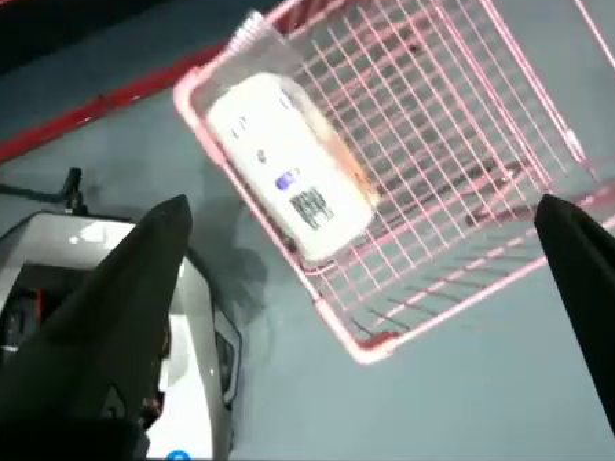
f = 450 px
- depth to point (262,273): 109.9 centimeters.
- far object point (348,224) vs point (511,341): Point (511,341).
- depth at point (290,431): 114.7 centimeters.
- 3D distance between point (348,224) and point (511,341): 97.6 centimeters.
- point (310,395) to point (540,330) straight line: 62.9 centimeters.
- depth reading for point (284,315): 111.5 centimeters.
